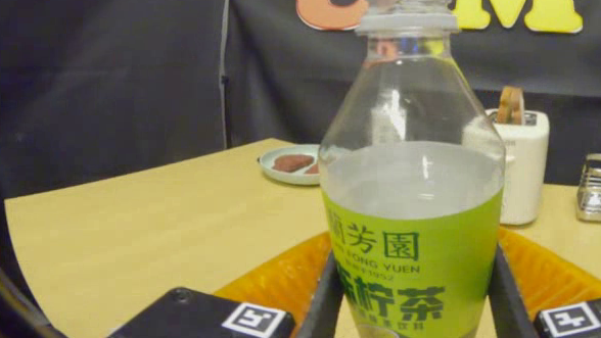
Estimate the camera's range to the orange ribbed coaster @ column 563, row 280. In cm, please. 7.9 cm
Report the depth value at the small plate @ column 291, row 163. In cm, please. 69.8 cm
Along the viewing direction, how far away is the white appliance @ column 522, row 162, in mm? 367 mm
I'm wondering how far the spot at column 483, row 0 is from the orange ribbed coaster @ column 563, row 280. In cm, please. 72.6 cm
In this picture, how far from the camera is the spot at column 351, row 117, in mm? 100 mm
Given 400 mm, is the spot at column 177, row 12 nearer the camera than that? nope
